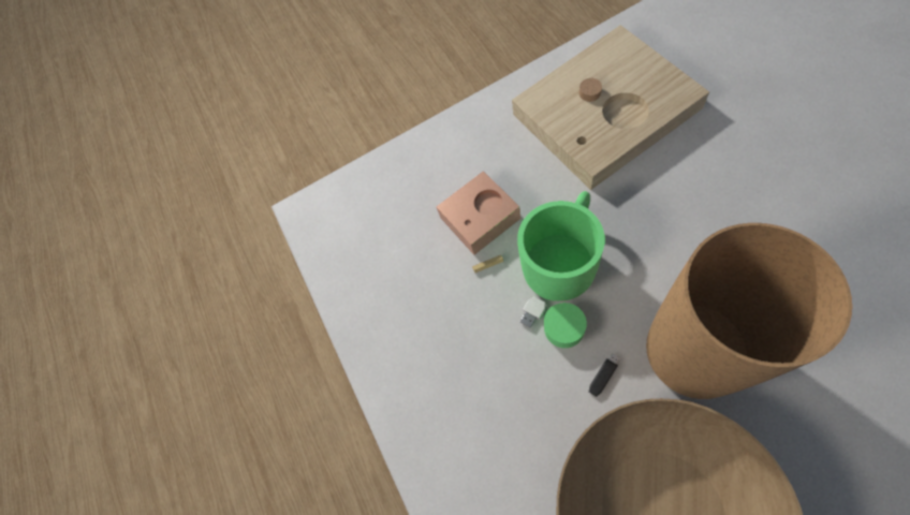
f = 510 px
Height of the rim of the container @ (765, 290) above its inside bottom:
16.2 cm
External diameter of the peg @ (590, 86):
2.4 cm
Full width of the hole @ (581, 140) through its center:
1.1 cm
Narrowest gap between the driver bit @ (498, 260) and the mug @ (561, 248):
1.9 cm
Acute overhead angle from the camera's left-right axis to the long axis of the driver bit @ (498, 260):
20 deg
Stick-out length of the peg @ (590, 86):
1.1 cm
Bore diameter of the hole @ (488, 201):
3.0 cm
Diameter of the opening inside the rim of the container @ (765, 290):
9.2 cm
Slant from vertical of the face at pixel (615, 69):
90 deg
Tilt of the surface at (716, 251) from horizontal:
90 deg
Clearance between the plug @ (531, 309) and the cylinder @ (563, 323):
0.5 cm
